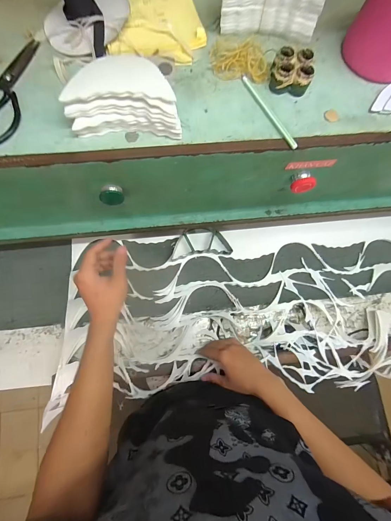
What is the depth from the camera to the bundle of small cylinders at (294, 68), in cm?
38.5
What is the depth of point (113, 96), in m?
0.313
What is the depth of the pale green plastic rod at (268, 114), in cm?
37.9
